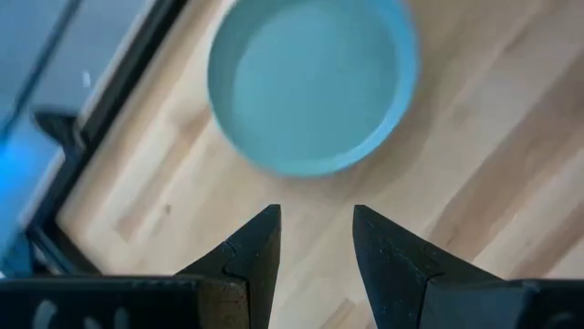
Q: whats the distance gripper tips -> the light blue plate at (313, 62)
In mm, please. Roughly is fine. Say it as you would aloud.
A: two hundred millimetres
